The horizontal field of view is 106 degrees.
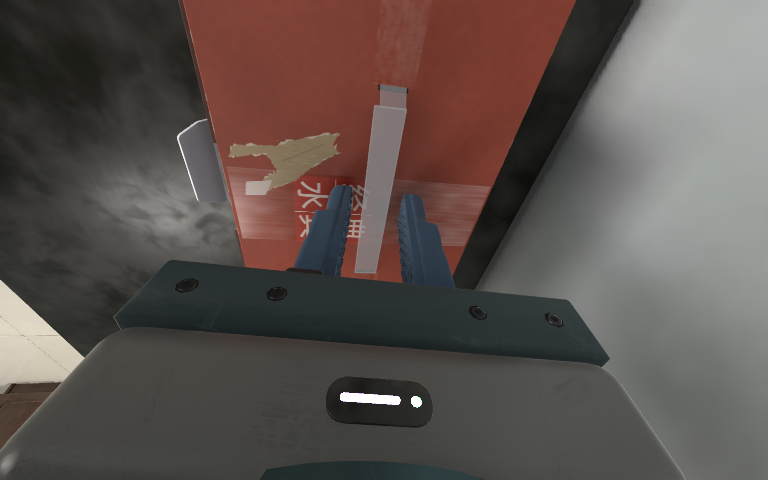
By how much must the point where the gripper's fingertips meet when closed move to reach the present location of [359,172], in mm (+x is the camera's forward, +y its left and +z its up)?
(-6, 9, 17)

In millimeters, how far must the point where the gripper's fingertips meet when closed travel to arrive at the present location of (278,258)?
78

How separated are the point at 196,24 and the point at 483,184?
15.1 cm

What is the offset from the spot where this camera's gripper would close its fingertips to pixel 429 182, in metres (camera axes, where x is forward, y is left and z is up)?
(0.003, -0.031, 0.014)

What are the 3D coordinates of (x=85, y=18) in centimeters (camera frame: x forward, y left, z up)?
(19.6, 20.2, 15.0)

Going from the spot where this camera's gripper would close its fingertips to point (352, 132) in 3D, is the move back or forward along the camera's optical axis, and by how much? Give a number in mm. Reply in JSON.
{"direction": "back", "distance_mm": 21}

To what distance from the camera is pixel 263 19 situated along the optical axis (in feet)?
0.359

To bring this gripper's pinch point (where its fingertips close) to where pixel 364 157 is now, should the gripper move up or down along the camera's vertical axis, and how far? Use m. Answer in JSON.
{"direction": "up", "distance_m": 0.024}

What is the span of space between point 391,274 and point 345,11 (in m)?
0.155

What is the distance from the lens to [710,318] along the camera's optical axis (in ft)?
0.583

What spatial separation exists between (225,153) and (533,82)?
0.495 feet

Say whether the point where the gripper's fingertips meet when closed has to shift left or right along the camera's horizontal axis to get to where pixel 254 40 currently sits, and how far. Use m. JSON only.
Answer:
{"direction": "left", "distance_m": 0.046}

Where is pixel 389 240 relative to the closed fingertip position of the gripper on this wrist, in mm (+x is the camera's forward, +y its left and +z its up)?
(29, -8, -20)

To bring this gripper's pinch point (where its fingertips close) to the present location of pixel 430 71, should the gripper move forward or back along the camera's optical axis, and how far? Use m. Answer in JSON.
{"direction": "back", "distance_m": 0.035}

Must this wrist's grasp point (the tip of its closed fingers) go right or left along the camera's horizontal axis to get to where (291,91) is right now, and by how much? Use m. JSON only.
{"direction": "left", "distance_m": 0.036}

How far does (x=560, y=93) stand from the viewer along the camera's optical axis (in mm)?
263

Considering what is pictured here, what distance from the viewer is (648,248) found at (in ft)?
0.702

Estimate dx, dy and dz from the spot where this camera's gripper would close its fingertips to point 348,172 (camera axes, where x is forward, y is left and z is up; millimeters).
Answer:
(-7, 15, 17)

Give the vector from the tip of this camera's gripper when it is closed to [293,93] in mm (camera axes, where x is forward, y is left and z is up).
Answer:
(-35, 35, 45)

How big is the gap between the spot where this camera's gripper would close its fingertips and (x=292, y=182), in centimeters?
4.7
